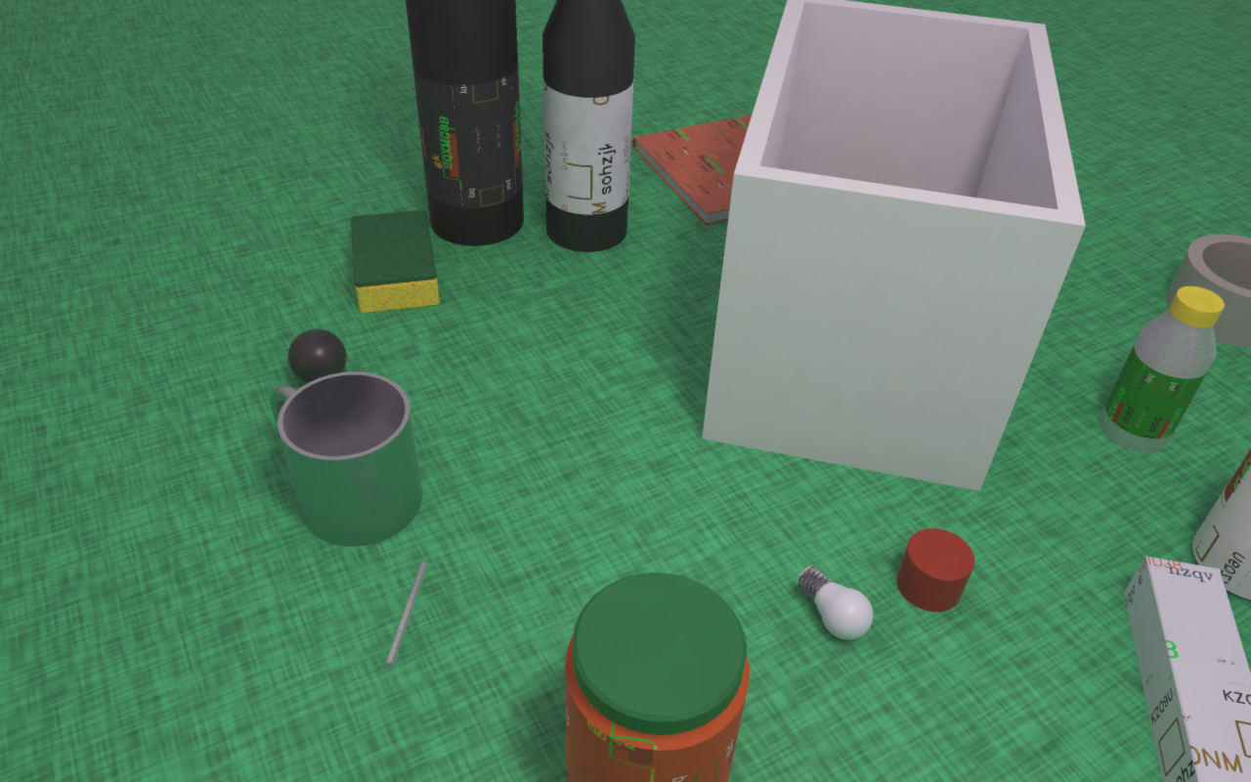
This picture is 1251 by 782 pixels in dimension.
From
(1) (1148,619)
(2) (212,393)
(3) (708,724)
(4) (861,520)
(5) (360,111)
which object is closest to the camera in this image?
(3) (708,724)

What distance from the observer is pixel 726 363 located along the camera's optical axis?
0.690m

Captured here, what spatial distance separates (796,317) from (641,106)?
56.7 cm

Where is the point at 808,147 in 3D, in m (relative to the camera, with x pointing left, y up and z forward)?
(-0.161, 0.214, 0.882)

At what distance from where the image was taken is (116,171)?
0.994 meters

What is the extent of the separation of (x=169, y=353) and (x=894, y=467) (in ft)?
1.845

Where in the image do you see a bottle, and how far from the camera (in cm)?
(1163,372), 70.1 cm

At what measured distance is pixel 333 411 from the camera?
675 mm

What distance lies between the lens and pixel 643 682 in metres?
0.447

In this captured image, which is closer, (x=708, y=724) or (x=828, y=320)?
(x=708, y=724)

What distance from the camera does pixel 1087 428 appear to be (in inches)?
30.13

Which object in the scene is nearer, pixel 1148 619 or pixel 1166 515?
pixel 1148 619

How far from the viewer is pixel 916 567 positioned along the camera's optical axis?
61.9cm

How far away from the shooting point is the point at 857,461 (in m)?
0.722

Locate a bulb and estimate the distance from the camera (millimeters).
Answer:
[837, 604], 602 millimeters

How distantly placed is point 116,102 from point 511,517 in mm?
755

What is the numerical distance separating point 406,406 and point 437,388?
0.134 meters

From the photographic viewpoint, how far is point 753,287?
0.645 metres

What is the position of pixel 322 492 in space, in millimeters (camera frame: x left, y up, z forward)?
(188, -63, 623)
